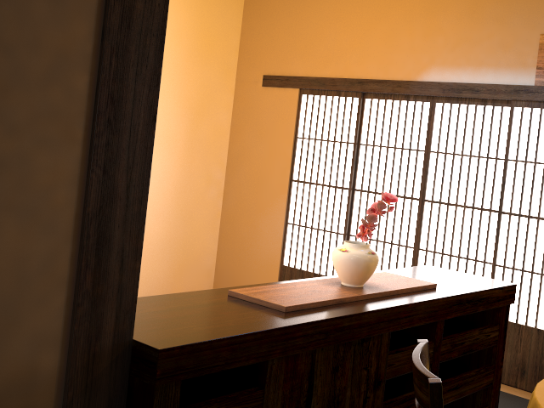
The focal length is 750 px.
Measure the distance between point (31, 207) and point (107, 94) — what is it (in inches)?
12.7

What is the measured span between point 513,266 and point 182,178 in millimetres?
2998

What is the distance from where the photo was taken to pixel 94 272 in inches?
74.4

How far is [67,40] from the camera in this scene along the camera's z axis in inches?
69.1

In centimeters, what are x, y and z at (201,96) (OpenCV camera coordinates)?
(-64, -97, 680)

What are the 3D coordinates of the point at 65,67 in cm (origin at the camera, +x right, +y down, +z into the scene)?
(-48, -32, 176)

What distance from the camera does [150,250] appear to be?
6626mm

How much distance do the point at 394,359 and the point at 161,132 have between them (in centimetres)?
411

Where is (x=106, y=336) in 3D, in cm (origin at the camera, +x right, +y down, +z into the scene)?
(-41, 33, 195)

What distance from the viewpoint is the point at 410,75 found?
5.81 metres

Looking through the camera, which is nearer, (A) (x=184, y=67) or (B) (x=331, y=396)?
(B) (x=331, y=396)

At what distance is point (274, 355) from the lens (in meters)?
2.29

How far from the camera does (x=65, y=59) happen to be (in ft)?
5.77

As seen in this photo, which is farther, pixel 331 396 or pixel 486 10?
pixel 486 10

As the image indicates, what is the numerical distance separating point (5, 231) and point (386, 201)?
1.75 meters

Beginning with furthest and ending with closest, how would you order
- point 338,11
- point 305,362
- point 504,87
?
point 338,11 > point 504,87 > point 305,362

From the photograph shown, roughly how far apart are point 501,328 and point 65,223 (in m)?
2.39

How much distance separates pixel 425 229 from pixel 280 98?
2337 mm

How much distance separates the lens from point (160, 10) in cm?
192

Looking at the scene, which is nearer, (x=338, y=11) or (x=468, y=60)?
(x=468, y=60)

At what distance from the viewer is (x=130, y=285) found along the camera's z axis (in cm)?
198

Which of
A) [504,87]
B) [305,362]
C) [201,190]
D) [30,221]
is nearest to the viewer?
[30,221]

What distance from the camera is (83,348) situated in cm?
190
